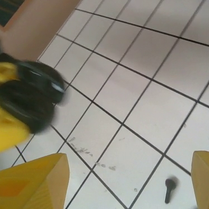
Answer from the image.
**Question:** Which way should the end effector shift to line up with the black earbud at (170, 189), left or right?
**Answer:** Right.

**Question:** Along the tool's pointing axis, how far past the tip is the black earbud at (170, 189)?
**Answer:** Around 15 centimeters.

